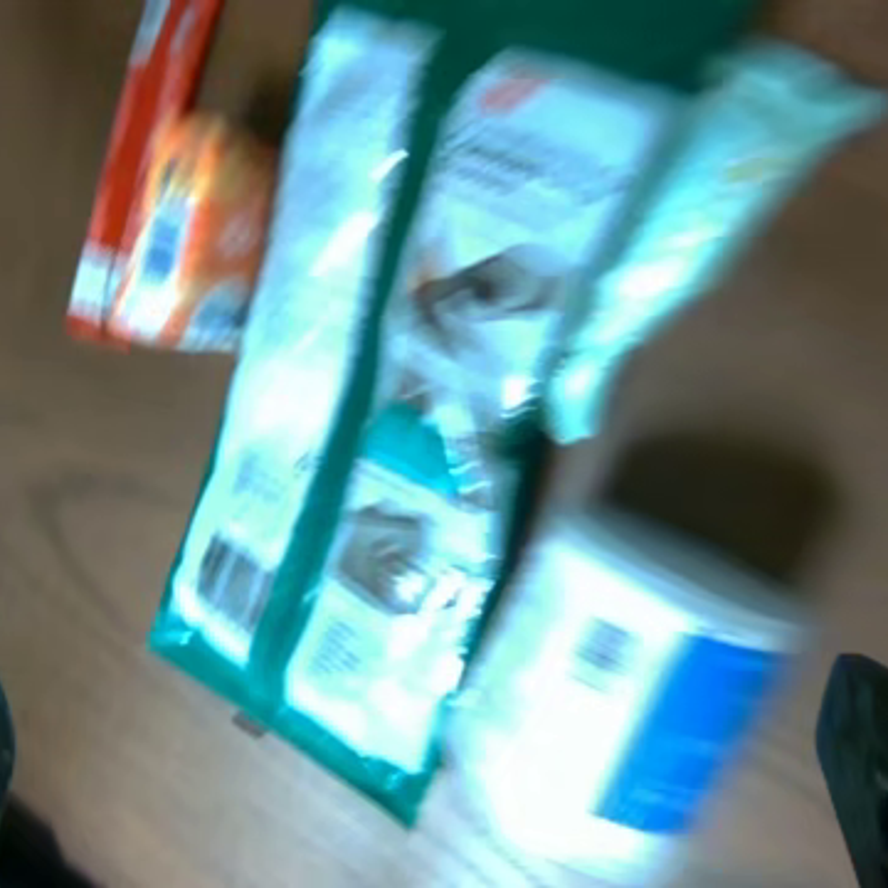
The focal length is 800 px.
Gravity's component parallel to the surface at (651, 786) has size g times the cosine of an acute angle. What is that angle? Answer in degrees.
64 degrees
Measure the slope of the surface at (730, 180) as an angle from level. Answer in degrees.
35 degrees
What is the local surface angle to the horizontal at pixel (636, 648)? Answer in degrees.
5 degrees
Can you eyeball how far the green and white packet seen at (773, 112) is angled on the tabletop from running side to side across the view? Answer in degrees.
50 degrees
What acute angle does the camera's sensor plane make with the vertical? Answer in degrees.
71 degrees
